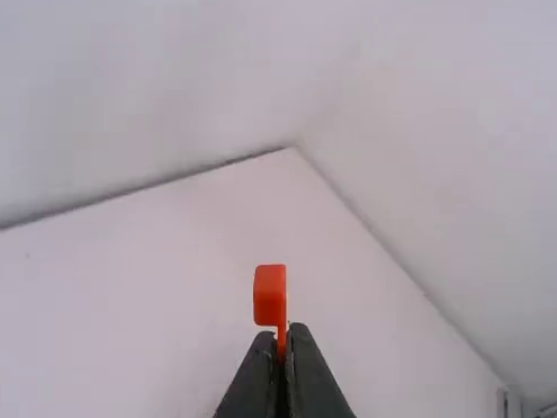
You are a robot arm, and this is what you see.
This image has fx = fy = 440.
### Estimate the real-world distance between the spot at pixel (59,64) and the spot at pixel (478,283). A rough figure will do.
863 mm

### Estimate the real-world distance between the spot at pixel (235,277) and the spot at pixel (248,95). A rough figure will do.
263 mm

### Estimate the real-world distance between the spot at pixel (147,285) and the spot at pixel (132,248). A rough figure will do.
52 mm

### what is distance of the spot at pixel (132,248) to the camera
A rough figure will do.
525 mm

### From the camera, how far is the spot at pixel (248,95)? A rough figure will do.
639 mm

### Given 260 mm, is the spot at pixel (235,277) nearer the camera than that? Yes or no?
no

